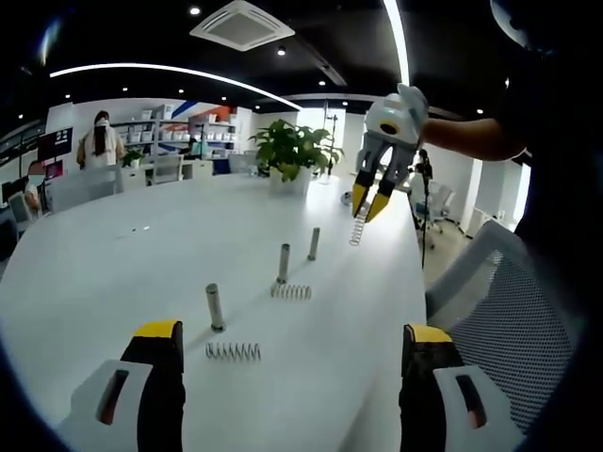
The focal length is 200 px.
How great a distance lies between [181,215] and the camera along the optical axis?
0.489m

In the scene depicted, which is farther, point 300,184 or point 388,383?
point 300,184

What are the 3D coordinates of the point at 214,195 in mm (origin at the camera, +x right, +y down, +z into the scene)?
(-327, -155, 727)

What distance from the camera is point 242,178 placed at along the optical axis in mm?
1199

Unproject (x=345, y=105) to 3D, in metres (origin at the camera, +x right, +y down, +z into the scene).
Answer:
(1.364, -3.681, 4.722)

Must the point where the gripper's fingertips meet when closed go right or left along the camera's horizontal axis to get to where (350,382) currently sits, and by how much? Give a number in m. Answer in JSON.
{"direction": "right", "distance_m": 0.046}

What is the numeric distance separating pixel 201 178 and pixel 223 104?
5461mm

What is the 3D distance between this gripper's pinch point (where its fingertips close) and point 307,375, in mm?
79

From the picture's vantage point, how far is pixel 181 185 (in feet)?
2.918

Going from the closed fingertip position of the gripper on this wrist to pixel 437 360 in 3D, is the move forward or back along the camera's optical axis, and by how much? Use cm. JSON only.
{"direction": "back", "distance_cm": 5.9}

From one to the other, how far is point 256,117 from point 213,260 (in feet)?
23.965

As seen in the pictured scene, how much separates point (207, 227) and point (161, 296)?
9.65 inches

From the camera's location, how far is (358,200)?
27.1 centimetres

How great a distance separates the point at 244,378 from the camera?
139 millimetres

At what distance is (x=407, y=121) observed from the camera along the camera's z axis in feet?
0.595

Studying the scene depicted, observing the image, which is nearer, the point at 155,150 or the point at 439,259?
the point at 439,259

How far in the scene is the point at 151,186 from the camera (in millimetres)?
819

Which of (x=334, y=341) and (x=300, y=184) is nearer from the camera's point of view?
(x=334, y=341)

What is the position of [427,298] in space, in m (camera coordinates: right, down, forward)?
(0.220, 0.109, 0.274)

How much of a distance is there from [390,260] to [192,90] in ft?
19.898

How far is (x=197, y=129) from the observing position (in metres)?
3.170

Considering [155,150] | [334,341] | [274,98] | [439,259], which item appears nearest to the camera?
[334,341]

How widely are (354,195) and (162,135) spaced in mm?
5280

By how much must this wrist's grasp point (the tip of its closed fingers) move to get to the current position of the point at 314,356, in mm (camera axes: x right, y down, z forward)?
(13, 62, 56)

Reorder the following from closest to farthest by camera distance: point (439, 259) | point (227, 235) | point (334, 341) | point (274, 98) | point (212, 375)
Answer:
1. point (212, 375)
2. point (334, 341)
3. point (227, 235)
4. point (439, 259)
5. point (274, 98)

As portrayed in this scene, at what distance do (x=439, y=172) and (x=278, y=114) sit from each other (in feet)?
17.266

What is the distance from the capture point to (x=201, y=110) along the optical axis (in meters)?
4.314
